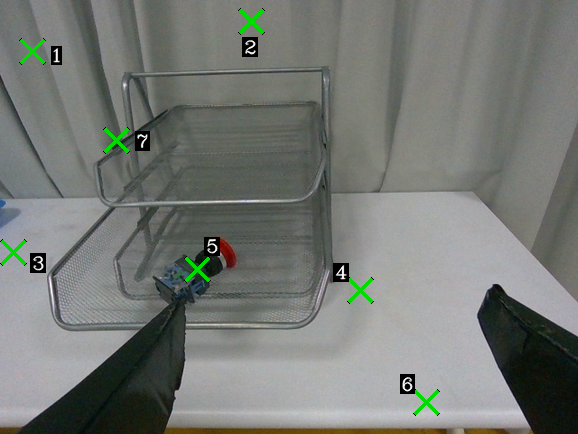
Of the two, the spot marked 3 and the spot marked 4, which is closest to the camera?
spot marked 4
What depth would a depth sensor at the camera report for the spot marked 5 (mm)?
351
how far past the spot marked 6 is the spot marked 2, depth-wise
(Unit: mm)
212
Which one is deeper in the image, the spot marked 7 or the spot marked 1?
spot marked 7
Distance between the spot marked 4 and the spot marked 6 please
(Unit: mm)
168
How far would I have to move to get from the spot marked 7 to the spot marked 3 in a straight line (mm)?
265
